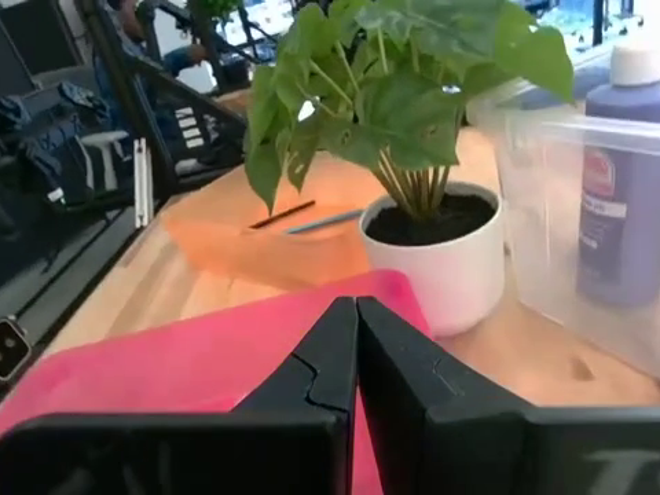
<question>Say how far the surface at x=633, y=112 is from the surface at x=624, y=336. Answer in a sentence.</question>
<answer>It comes to 12.5 cm.</answer>
<question>I want to know how far the surface at x=399, y=28 is from the camera. Tell me briefly.</question>
<answer>About 20.4 cm from the camera.</answer>
<question>Find out if the surface at x=52, y=288 is farther than 600 cm from the camera</question>
<answer>No</answer>
<question>Estimate the distance from the camera to the surface at x=633, y=112. Tell me briefly.</question>
<answer>24.1 cm or so.</answer>
<question>Work out how far the surface at x=131, y=116 is from the camera's viewpoint. Tell me briefly.</question>
<answer>About 70.5 cm.</answer>
<question>Would you say the surface at x=37, y=19 is behind the surface at x=624, y=336, depth-wise, from the camera's view?</question>
<answer>Yes</answer>
<question>What's the depth to the surface at x=475, y=204? Tell me briefly.</question>
<answer>30.2 cm, roughly.</answer>
